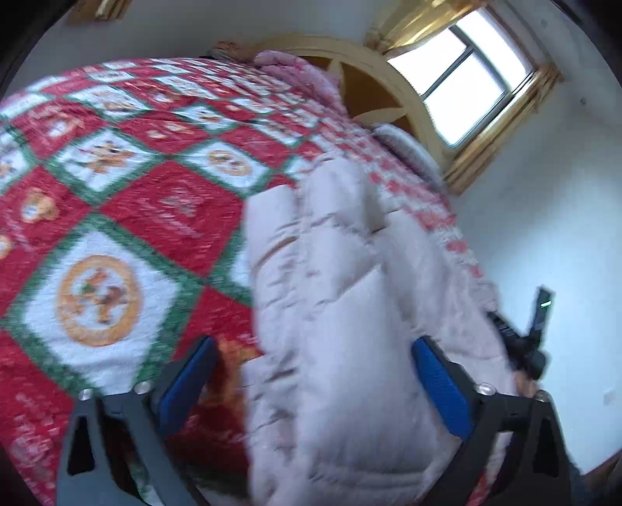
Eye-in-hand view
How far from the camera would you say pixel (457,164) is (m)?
1.603m.

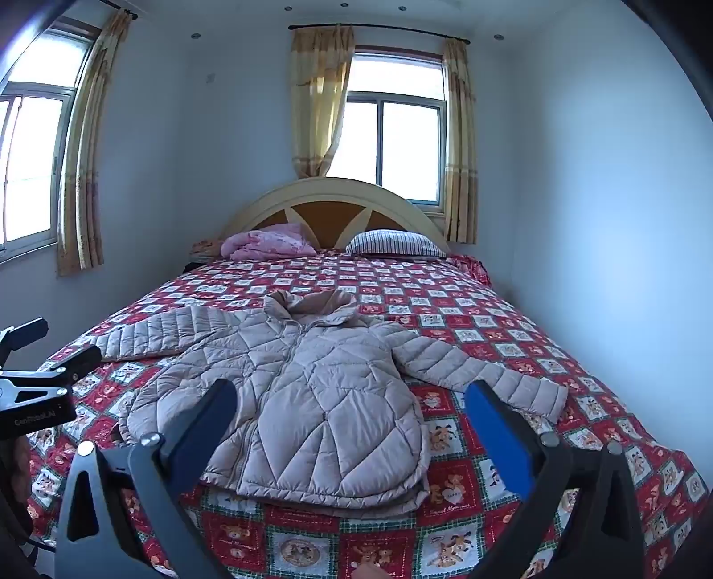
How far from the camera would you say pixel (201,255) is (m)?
1.922m.

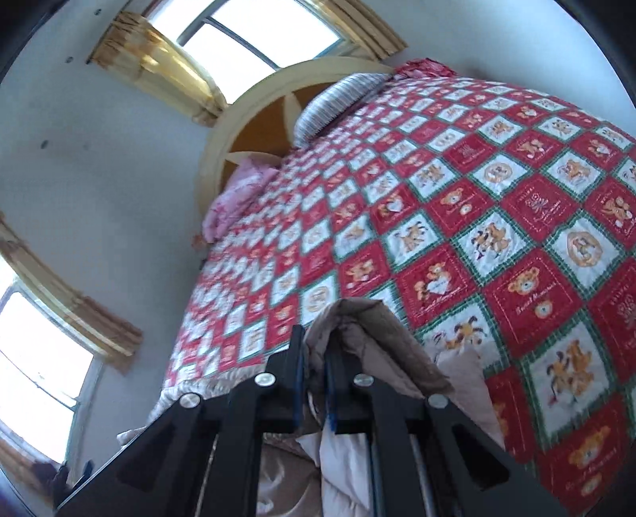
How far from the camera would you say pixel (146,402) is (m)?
1.237m.

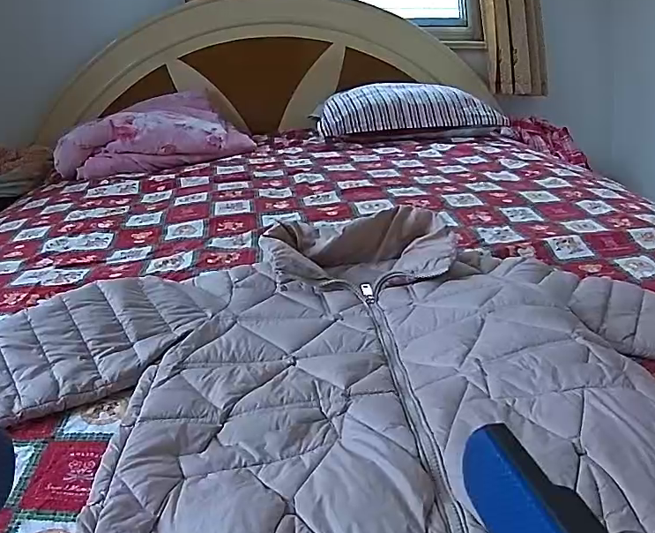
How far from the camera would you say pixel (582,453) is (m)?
0.329m.

